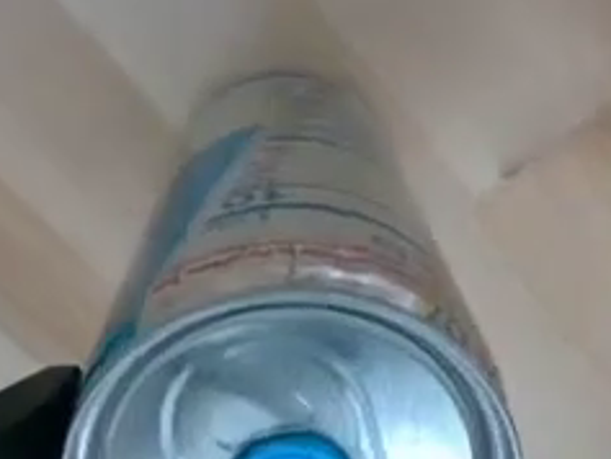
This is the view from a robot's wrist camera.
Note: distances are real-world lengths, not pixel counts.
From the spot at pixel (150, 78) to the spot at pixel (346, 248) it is 5in.
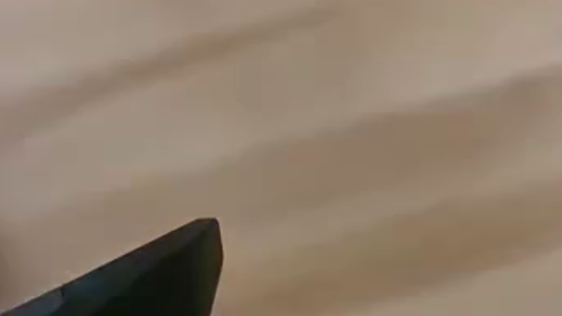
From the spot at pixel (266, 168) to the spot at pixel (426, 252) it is 3in.
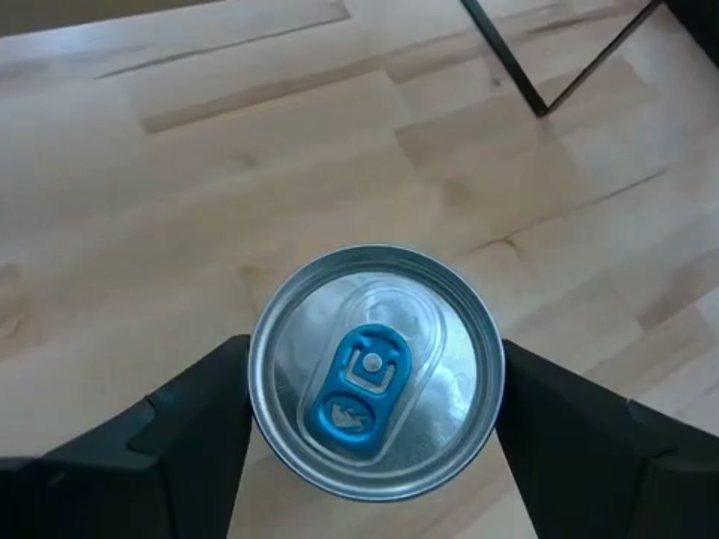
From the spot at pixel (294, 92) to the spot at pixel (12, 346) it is 8in.
